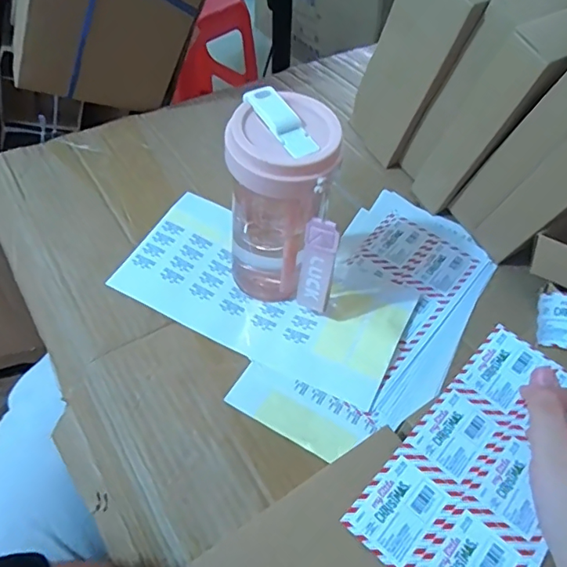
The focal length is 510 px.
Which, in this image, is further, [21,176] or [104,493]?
[21,176]

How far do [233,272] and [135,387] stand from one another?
0.140 metres

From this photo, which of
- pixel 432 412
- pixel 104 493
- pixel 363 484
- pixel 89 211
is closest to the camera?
pixel 363 484

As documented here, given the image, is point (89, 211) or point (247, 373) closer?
point (247, 373)

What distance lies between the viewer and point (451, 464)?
351 millimetres

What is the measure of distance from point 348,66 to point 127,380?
554 mm

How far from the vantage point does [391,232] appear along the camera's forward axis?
535mm

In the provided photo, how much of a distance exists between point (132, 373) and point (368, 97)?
1.234 ft

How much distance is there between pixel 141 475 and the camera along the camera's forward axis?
15.00 inches

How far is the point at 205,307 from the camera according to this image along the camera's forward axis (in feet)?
1.543

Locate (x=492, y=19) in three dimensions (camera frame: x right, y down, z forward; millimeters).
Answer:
(173, -219, 424)

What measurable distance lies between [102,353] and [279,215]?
19.0 centimetres

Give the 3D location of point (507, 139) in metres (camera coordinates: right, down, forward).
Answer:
(0.200, -0.128, 0.457)

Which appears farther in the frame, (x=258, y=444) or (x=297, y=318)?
(x=297, y=318)

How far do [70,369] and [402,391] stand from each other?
0.283m

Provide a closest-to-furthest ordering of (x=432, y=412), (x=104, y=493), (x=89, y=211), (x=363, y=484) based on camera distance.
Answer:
1. (x=363, y=484)
2. (x=432, y=412)
3. (x=104, y=493)
4. (x=89, y=211)

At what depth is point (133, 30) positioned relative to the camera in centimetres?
53.8

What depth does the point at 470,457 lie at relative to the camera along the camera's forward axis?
0.355 metres

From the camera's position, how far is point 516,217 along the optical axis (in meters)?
0.478

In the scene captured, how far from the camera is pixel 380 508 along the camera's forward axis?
32.9 centimetres

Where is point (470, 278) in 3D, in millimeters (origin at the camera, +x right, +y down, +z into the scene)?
(184, -5, 504)

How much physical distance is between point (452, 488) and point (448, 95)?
0.346m

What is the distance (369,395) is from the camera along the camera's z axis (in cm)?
41.6
